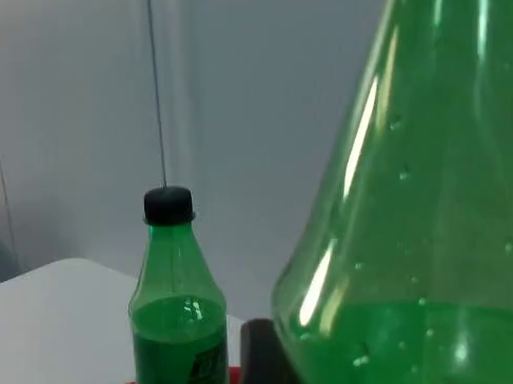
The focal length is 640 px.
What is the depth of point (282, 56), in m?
0.587
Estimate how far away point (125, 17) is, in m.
0.728
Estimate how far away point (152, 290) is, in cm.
38.5
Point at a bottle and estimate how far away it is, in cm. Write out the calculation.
Pixel: (177, 307)
Endpoints: (129, 307), (224, 304)
Apparent span = √((224 - 129)² + (307 - 304)²) = 95 px
Real span ≈ 5.9 cm
Depth = focal length × real span / apparent span = 640 × 5.9 / 95 = 39.7 cm
